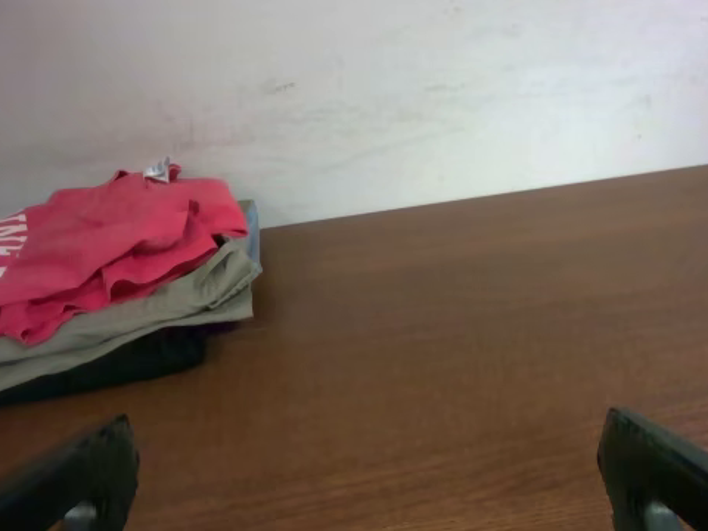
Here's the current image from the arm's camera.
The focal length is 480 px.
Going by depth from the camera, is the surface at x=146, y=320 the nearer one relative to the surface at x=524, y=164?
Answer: Yes
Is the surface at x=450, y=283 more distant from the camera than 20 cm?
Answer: Yes
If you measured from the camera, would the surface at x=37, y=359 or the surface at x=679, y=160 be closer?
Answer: surface at x=37, y=359
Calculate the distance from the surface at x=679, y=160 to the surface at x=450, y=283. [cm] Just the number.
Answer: 41.7
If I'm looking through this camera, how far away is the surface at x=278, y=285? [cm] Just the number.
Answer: 50.0
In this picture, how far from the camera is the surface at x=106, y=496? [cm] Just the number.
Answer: 8.6
